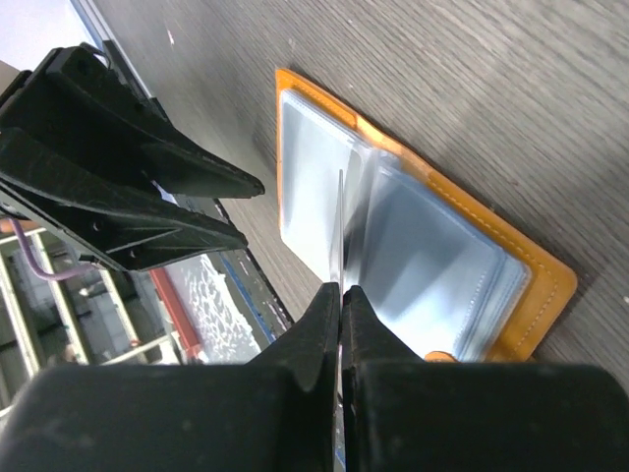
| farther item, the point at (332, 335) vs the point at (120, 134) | the point at (120, 134) |
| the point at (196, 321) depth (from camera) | 73 cm |
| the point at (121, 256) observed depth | 26 cm |
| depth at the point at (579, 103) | 10 cm |
